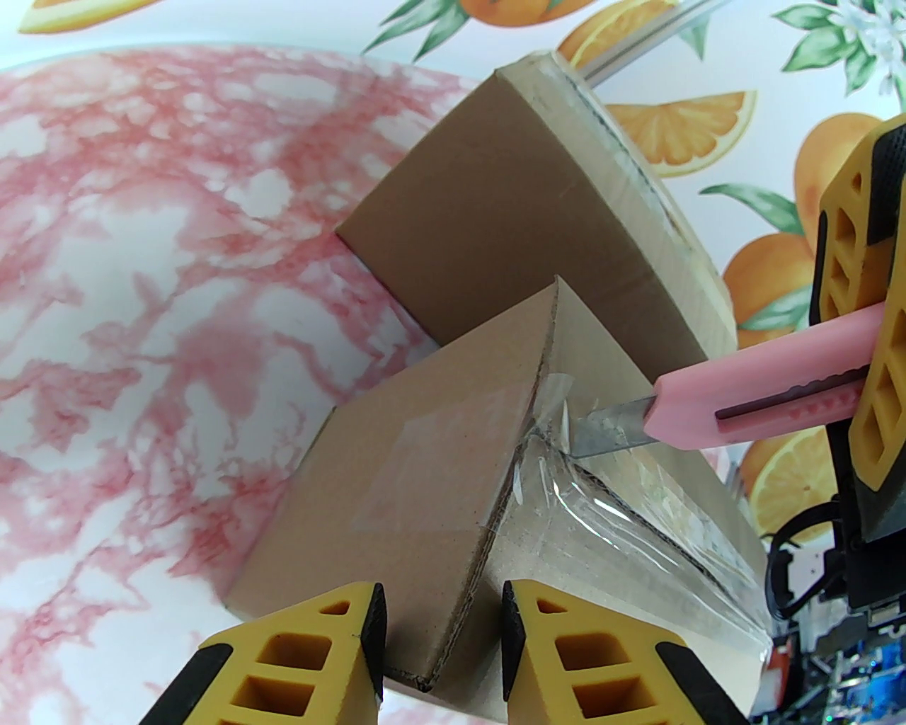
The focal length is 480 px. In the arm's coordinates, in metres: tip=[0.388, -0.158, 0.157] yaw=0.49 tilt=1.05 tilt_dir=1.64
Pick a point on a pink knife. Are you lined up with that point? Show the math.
Pink knife: at (750, 411)
Where the gripper would land if lowered straight down: (239, 569)
Gap right in the picture ≈ 0.038 m
Gap up in the picture ≈ 0.027 m
Picture right, in the arm's axes = (cos(yaw), sin(yaw)) = (cos(0.49), sin(0.49)) = (0.882, 0.471)
Picture up, in the arm's axes = (-sin(yaw), cos(yaw)) = (-0.471, 0.882)
Move = gap right × picture right + gap up × picture up = 0.038 × (0.882, 0.471) + 0.027 × (-0.471, 0.882) = (0.021, 0.042) m
New position = tip + move = (0.388, -0.158) + (0.021, 0.042) = (0.409, -0.116) m
Distance to move = √(0.021² + 0.042²) = 0.047 m
Lined up (within 0.02 m)? 0.047 ≥ 0.02, so no
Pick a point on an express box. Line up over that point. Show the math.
Express box: at (425, 440)
Where the gripper would land if lowered straight down: (239, 569)
Gap right in the picture ≈ 0.027 m
Gap up in the picture ≈ 0.044 m
Picture right, in the arm's axes = (cos(yaw), sin(yaw)) = (cos(0.49), sin(0.49)) = (0.882, 0.471)
Picture up, in the arm's axes = (-sin(yaw), cos(yaw)) = (-0.471, 0.882)
Move = gap right × picture right + gap up × picture up = 0.027 × (0.882, 0.471) + 0.044 × (-0.471, 0.882) = (0.003, 0.052) m
New position = tip + move = (0.388, -0.158) + (0.003, 0.052) = (0.391, -0.106) m
Distance to move = √(0.003² + 0.052²) = 0.052 m
Lined up before the move (within 0.02 m)? 0.052 ≥ 0.02, so no
